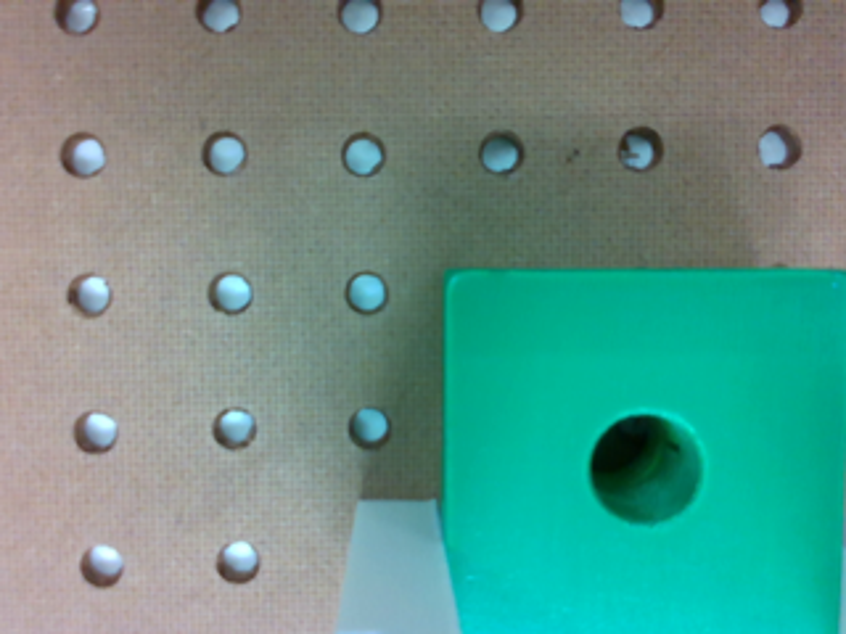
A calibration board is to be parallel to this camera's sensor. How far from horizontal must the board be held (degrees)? 4
